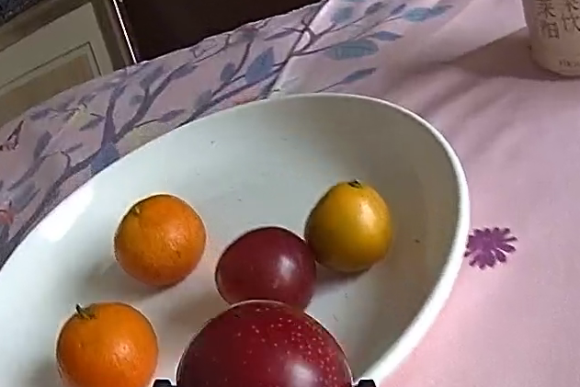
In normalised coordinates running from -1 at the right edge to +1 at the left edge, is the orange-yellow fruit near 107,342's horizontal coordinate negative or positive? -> positive
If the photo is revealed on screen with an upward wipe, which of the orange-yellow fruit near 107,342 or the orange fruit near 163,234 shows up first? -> the orange-yellow fruit
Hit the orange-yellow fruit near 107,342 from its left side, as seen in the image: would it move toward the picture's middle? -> yes
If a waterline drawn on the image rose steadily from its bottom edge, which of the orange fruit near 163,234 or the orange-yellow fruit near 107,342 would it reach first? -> the orange-yellow fruit
